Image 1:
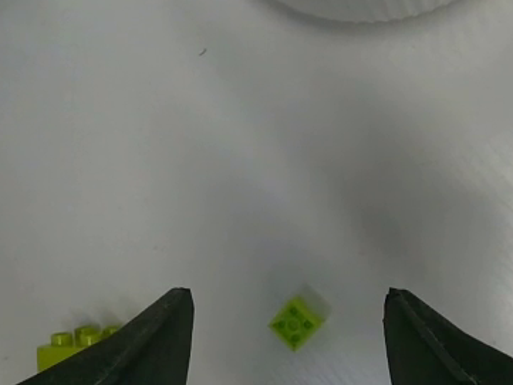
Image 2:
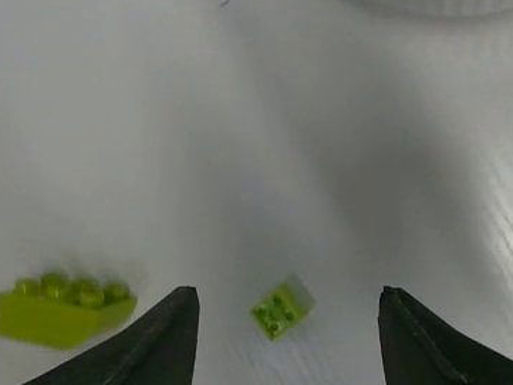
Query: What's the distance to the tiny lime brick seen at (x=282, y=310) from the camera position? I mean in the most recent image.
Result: roughly 22 cm
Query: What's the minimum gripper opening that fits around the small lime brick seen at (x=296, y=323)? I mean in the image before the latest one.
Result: roughly 2 cm
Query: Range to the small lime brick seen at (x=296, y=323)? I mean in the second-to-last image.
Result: roughly 23 cm
